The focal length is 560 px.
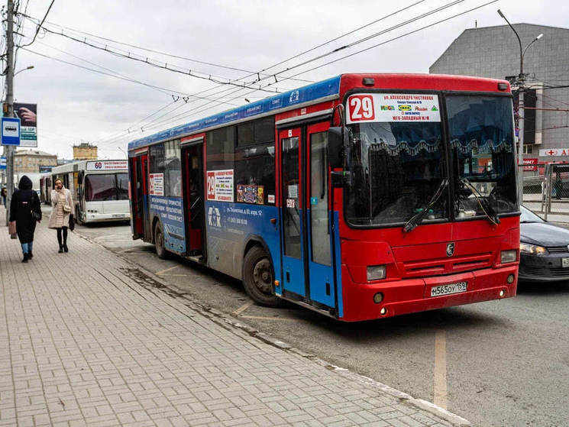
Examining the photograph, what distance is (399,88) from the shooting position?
6.06 m

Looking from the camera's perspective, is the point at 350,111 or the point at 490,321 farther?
the point at 490,321

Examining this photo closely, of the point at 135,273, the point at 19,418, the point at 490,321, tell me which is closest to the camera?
the point at 19,418

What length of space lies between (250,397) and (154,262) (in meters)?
9.21

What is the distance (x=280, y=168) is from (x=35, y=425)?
4319mm

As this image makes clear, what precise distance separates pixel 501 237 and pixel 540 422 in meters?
2.87

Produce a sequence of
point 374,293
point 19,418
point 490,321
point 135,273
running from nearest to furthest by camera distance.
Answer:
point 19,418
point 374,293
point 490,321
point 135,273

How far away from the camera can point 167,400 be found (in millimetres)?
4337

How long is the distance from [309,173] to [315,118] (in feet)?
2.11

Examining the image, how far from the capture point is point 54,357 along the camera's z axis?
5.45 meters

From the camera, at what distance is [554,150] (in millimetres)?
48360

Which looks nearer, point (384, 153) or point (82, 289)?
point (384, 153)

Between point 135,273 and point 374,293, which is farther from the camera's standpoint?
point 135,273

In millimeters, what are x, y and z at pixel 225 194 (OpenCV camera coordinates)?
(-962, -312, 9212)

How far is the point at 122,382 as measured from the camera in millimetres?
4767

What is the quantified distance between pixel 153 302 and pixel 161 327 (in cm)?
159

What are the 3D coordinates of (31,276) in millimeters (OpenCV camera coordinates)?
(-4688, 1175, 10448)

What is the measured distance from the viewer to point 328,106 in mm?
6234

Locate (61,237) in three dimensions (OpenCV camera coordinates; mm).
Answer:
(-5704, 605, 14410)

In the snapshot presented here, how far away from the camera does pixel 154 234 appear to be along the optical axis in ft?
45.2

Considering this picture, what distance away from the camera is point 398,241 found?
5.99m

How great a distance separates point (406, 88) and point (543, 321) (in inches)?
136

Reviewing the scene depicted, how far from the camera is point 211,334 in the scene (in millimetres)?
6516
